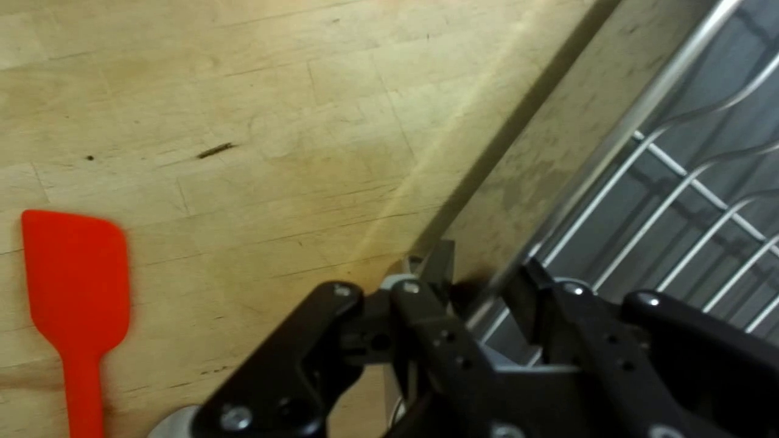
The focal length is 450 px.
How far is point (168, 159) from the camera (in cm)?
24.4
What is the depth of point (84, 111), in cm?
23.4
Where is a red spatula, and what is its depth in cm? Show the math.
Pixel: (73, 305)
Edges: (34, 326), (130, 319)
Span in the image = sqrt((130 - 34)^2 + (326 - 319)^2) = 96 px
True span ≈ 5.4 cm
Distance = focal length * true span / span in the image = 450 * 5.4 / 96 = 25.3 cm
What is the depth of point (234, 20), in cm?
22.6
